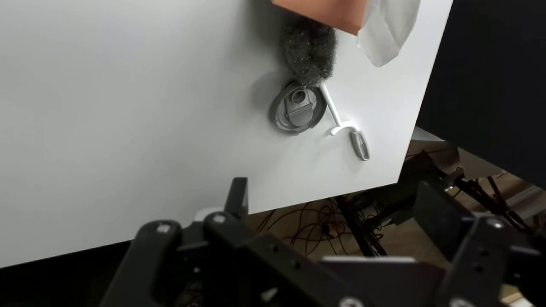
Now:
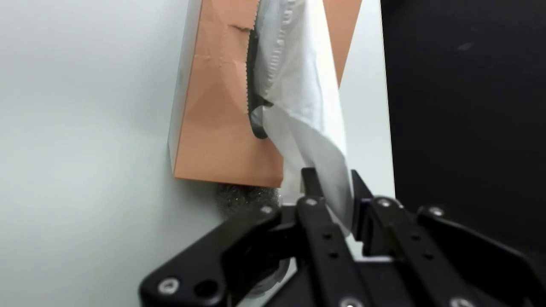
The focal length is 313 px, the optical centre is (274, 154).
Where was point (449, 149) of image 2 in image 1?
[496, 44]
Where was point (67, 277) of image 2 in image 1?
[147, 84]
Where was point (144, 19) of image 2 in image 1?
out of view
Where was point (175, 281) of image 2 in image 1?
on the gripper
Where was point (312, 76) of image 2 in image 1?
out of view
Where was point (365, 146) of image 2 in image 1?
[420, 22]
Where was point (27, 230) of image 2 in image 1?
[120, 34]
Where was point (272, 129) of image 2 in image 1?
out of view
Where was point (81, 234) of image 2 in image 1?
[162, 48]
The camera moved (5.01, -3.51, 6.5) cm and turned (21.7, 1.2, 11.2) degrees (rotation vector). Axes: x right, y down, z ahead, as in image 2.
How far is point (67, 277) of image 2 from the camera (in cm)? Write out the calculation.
Match in image 1: (147, 84)
Lens distortion: small
Corrected for the turn = (147, 84) rotated by (-21.7, -1.2, -11.2) degrees = (139, 230)
Parallax in x = 139 - 67 = 72 px
Pixels from centre = 139 - 274 = -135 px
Depth = (focal length * move right - pixels from centre * move ahead) / parallax = (313 * 5.01 - (-135) * 6.5) / 72 = (1568.13 - (-877.5)) / 72 = 2445.63 / 72 = 34.0 cm
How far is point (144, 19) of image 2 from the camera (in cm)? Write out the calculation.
Match in image 1: out of view, so can't triangulate
Depth ~ 29.8 cm
